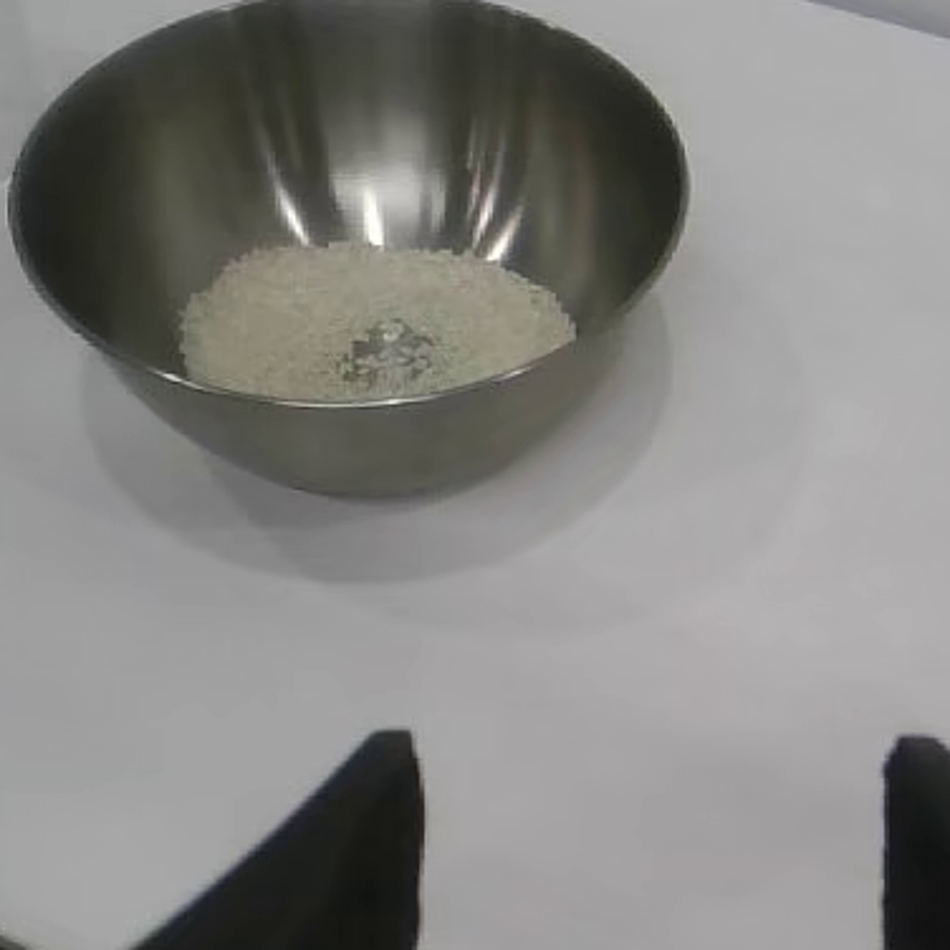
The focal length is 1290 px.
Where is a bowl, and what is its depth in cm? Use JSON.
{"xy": [430, 122], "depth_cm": 50.6}
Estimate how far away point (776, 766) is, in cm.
38.3
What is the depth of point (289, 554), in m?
0.42
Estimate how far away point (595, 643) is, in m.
0.41
